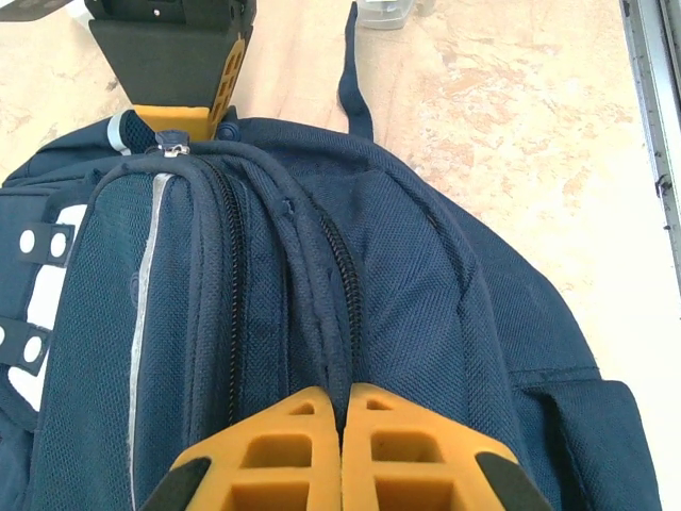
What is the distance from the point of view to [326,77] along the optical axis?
327 millimetres

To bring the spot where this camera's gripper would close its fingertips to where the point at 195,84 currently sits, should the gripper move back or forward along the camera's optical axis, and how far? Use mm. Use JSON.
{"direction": "forward", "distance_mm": 85}

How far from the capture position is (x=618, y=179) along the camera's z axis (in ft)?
0.754

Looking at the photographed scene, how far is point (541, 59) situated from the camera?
0.269 meters

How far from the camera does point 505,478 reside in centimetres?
5.7

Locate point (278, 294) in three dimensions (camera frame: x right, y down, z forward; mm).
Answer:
(-16, 11, 116)

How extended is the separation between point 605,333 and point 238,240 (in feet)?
0.632

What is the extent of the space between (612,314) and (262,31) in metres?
0.348

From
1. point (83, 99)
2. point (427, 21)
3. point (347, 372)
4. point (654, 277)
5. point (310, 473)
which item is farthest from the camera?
point (83, 99)

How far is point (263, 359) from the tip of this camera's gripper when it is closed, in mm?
29

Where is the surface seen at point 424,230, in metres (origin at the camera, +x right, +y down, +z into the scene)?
(0.031, -0.009, 0.146)

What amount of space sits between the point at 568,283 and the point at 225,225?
19.0 centimetres

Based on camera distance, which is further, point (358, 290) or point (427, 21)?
point (427, 21)

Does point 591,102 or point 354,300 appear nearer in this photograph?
point 354,300

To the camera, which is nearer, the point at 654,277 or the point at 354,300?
the point at 354,300

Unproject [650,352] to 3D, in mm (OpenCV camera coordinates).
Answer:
(152, 47, 200)

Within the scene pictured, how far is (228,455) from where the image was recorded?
0.212 feet

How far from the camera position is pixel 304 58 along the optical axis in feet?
1.120

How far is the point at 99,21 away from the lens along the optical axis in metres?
0.158

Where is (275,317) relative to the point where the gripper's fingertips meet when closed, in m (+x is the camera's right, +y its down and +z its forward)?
(-0.019, -0.018, 0.021)

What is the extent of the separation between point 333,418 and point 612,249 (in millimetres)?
209

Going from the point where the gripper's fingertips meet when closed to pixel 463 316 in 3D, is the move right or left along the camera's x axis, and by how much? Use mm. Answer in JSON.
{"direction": "right", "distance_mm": 37}

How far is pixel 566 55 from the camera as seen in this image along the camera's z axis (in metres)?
0.264

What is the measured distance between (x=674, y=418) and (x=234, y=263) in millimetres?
210

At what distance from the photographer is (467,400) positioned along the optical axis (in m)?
0.115

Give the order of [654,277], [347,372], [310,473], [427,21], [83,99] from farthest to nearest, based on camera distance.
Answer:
[83,99], [427,21], [654,277], [347,372], [310,473]
